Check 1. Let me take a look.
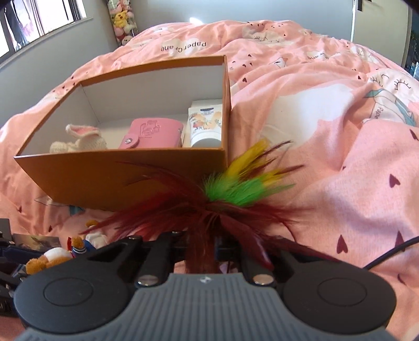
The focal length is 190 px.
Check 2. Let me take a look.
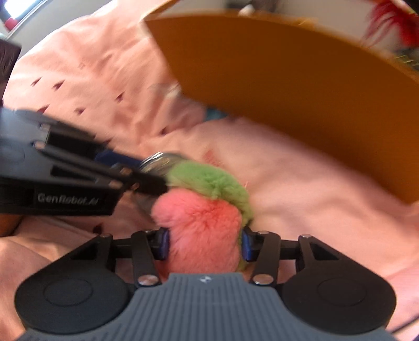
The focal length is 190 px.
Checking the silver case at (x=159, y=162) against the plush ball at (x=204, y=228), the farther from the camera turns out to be the silver case.
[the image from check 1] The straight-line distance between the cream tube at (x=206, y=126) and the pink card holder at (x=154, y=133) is 7 cm.
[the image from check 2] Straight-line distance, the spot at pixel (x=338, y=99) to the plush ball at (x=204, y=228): 12 cm.
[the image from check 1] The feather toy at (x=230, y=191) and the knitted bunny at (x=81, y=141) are 26 cm apart.
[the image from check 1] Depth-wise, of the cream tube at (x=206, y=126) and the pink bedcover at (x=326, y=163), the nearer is the pink bedcover.
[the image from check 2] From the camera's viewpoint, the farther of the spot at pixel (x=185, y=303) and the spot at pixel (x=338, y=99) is the spot at pixel (x=338, y=99).
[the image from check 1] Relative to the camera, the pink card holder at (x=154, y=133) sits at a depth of 25 cm.
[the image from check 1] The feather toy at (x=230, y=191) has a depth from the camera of 12 cm.
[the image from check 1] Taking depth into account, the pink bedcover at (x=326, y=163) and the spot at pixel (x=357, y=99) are 9 cm apart.
